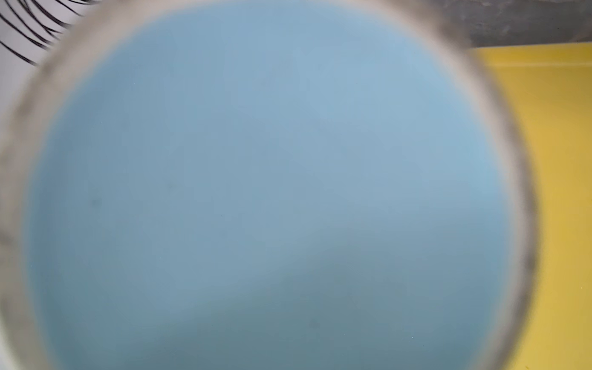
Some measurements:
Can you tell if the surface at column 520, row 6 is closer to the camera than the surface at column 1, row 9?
Yes.

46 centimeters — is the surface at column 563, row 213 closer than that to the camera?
Yes.

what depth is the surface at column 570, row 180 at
20.3 centimeters.

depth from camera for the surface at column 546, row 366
19.8 centimeters.

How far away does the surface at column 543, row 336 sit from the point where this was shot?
20.1 centimeters.

